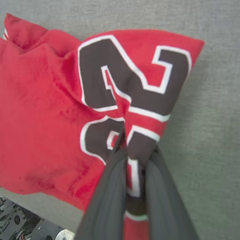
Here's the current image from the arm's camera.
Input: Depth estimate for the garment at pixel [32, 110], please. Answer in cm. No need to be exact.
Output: 15
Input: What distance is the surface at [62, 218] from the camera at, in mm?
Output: 190
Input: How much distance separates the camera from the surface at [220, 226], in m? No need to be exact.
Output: 0.11
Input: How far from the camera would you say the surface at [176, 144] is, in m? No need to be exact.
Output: 0.13
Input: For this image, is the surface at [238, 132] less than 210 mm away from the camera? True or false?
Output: True
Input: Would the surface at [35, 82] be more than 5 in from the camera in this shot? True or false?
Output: True
